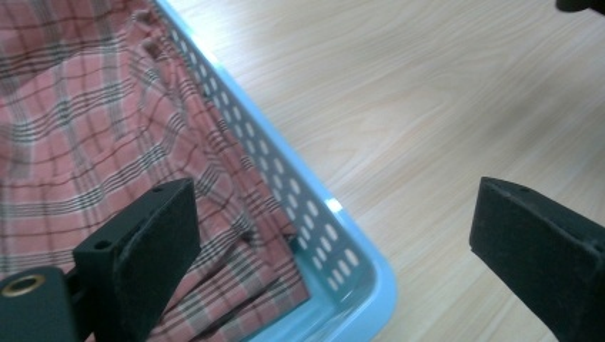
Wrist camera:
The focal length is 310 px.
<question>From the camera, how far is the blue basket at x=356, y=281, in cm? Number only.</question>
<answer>14.9</answer>
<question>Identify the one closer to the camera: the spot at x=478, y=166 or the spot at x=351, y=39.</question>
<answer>spot at x=478, y=166</answer>
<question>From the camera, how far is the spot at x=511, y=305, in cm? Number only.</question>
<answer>20.6</answer>
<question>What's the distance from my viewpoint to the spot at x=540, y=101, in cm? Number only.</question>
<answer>31.4</answer>
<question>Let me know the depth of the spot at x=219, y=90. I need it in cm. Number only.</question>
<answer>19.4</answer>
